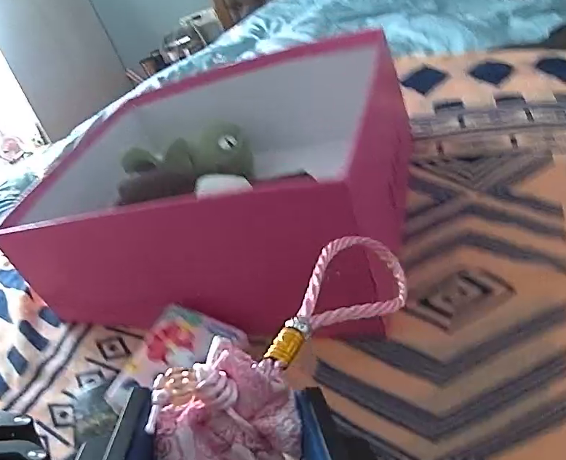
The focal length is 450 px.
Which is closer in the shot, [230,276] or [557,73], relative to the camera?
[230,276]

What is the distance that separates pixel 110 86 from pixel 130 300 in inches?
113.95

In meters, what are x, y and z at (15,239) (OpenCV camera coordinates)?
(-0.197, 0.003, 0.290)

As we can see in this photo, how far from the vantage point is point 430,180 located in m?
0.345

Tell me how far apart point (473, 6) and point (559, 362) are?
142.9cm

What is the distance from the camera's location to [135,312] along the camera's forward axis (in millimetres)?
303

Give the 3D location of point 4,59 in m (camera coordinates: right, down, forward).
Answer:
(-1.546, -1.050, 2.088)

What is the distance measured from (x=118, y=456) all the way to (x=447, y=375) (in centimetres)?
18.0

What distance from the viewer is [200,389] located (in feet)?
0.360

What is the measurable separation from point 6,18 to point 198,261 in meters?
2.719

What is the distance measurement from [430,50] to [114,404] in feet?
3.458

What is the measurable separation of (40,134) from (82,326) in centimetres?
249.9

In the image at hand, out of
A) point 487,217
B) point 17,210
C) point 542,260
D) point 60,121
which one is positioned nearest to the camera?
point 542,260

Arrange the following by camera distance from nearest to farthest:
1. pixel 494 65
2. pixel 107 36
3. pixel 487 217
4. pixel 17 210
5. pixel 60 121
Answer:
pixel 487 217, pixel 17 210, pixel 494 65, pixel 60 121, pixel 107 36

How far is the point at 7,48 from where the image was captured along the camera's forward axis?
6.873 ft

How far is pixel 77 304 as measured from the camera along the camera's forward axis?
0.326m

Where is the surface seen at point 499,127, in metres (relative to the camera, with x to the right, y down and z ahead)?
(0.200, -0.099, 0.371)

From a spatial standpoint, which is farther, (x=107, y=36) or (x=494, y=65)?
(x=107, y=36)

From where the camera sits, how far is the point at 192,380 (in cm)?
11.4

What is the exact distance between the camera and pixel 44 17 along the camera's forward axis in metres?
2.294

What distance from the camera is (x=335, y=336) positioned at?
0.255 metres

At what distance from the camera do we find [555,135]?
337 mm

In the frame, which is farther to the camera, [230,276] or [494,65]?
[494,65]
